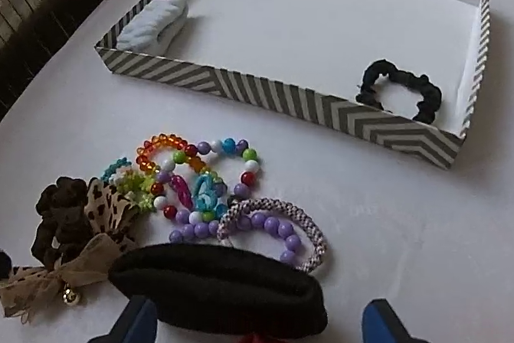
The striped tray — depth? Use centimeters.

Around 19.9 cm

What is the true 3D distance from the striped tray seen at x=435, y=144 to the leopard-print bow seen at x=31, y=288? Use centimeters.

Around 28.5 cm

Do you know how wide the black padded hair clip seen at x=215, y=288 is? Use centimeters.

Around 4.3 cm

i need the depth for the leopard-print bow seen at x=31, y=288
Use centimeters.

Around 21.7 cm

